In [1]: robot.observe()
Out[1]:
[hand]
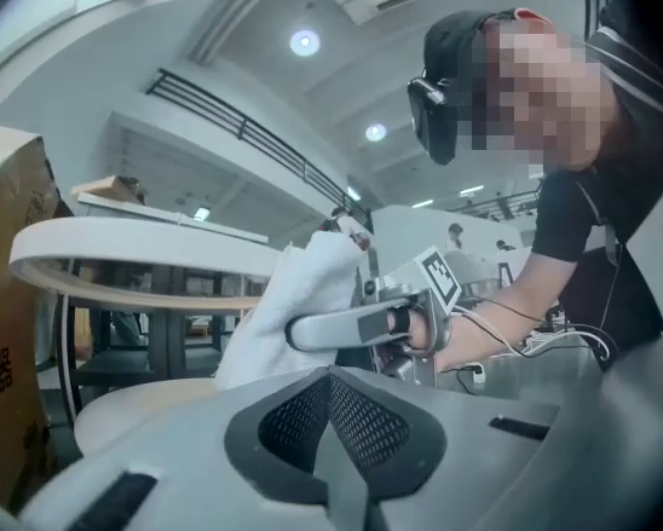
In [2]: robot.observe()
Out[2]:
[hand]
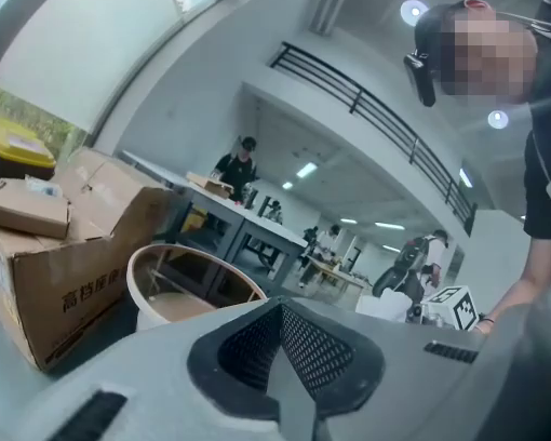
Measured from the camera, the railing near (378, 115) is 2393 mm away.
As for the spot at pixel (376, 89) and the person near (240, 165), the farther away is the spot at pixel (376, 89).
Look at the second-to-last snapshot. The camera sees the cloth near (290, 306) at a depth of 126 mm.
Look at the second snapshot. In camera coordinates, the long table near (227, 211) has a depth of 943 mm.
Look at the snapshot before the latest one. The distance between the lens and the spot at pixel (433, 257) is 191 mm.
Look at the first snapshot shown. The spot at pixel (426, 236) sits 4661 mm from the camera.
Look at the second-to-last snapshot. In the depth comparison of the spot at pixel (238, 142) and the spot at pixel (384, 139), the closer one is the spot at pixel (238, 142).
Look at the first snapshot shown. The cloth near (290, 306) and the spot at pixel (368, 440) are 94 mm apart.
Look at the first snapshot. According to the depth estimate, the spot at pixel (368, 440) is 60 mm from the camera.
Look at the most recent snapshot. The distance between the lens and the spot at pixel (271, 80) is 1986 mm.
